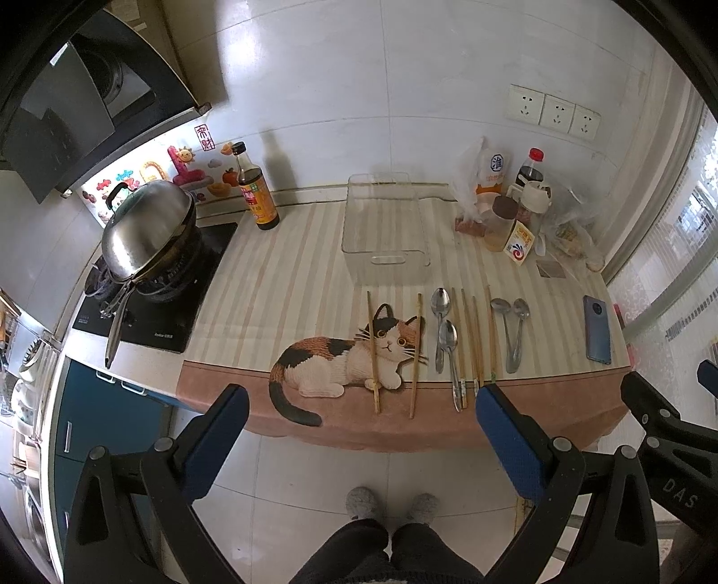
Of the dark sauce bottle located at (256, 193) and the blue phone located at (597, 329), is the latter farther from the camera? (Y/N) N
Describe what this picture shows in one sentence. A kitchen counter with a striped cloth and a cat design holds chopsticks, spoons, a clear container, bottles and a phone, with a lidded pan on a cooktop to the left and two gripper arms in the foreground.
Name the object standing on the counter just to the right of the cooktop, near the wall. It is a bottle of dark sauce with an orange and yellow label.
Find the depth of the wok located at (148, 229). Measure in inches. 17.8 in, roughly.
